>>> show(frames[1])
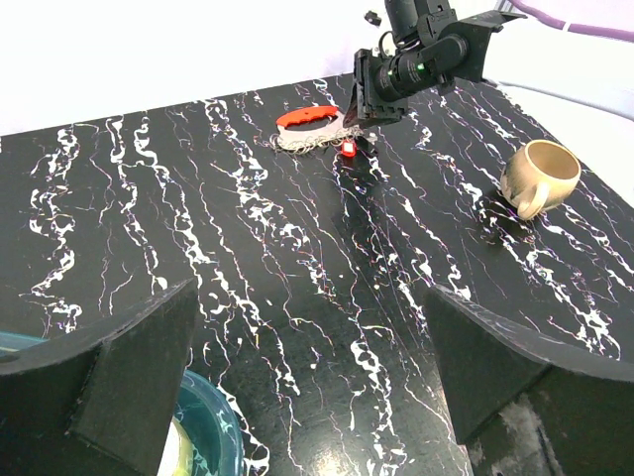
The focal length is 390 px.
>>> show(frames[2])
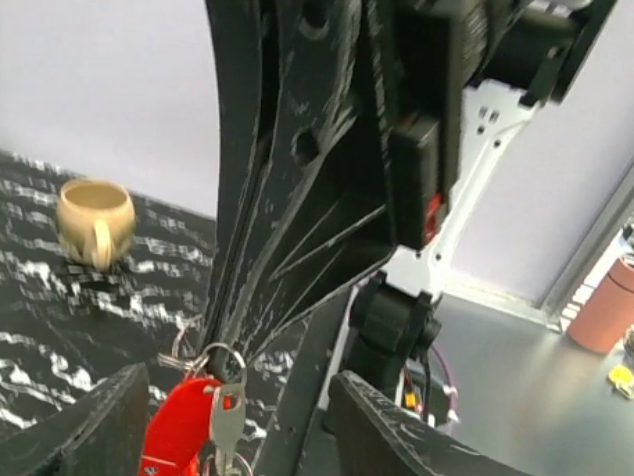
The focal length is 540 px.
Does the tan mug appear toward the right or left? Left
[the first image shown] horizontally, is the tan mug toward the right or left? Right
